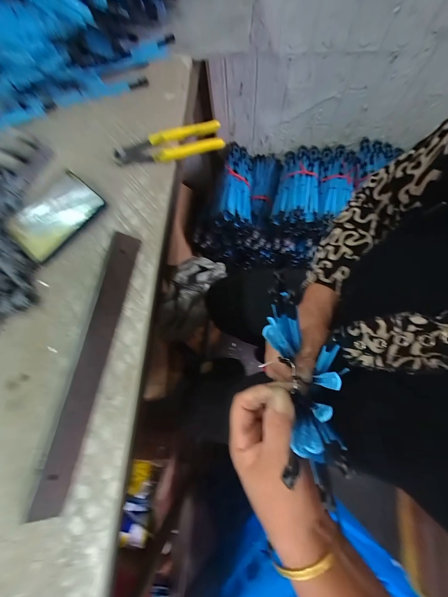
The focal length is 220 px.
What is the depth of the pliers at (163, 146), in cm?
34.3
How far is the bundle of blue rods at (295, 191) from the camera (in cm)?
69.8
